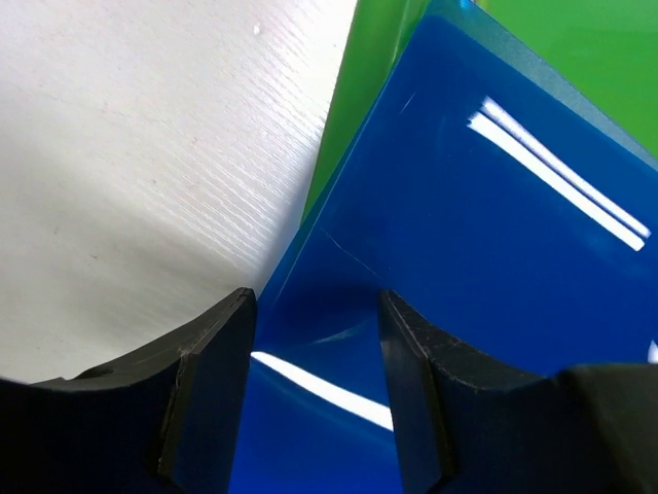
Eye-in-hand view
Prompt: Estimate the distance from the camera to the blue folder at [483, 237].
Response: Roughly 15.7 cm

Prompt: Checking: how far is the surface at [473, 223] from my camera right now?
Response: Roughly 15.5 cm

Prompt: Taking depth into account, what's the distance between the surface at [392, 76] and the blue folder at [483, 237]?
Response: Roughly 7.0 cm

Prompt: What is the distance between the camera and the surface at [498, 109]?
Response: Roughly 14.0 cm

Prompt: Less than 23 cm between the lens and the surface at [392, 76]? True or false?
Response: True

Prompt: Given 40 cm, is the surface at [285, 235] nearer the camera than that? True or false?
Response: True

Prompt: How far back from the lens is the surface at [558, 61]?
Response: Roughly 13.8 cm

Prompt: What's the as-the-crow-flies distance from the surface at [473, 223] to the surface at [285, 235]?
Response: Roughly 7.2 cm

